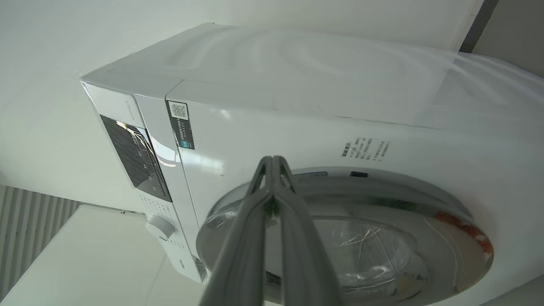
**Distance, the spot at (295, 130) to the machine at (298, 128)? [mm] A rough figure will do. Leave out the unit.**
5

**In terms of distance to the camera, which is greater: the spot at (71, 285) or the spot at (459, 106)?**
spot at (71, 285)

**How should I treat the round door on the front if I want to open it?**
Pull it gently by its edge and let it swing on its hinge without forcing it.

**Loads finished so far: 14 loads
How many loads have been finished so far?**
14 loads have been finished so far.

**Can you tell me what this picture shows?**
A gripper is held in front of a white front-loading washing machine, which appears turned on its side in the view.

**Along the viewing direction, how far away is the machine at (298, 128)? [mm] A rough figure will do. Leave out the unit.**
240

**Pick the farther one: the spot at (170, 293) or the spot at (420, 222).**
spot at (170, 293)

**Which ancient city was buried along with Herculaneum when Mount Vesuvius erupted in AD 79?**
Pompeii was buried along with Herculaneum in that eruption.

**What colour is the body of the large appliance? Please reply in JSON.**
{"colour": "white"}

